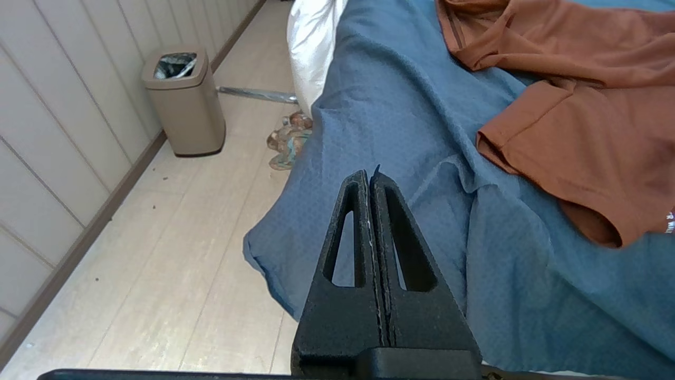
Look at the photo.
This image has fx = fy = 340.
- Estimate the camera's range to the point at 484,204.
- 31.1 centimeters
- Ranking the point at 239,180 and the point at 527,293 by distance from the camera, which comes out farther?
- the point at 239,180
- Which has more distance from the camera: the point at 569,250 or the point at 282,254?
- the point at 282,254
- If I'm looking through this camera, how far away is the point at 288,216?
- 37.5 centimeters
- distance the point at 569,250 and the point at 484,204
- 9.2 centimeters
